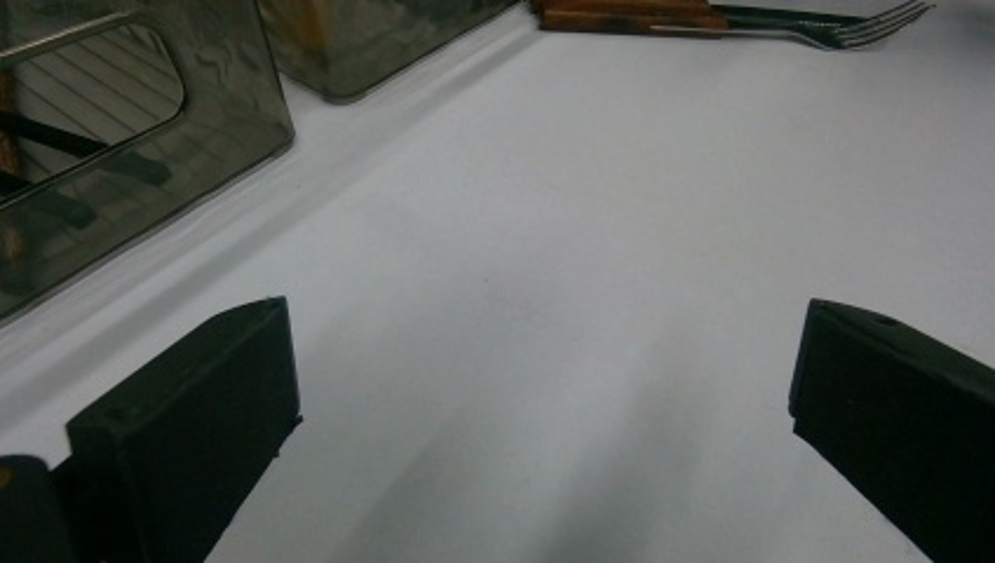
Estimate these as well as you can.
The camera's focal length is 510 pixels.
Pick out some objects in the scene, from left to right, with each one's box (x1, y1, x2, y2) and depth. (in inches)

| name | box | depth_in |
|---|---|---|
| clear gray plastic bin | [0, 0, 293, 319] | 7.6 |
| clear gray plastic bin | [260, 0, 514, 103] | 7.8 |

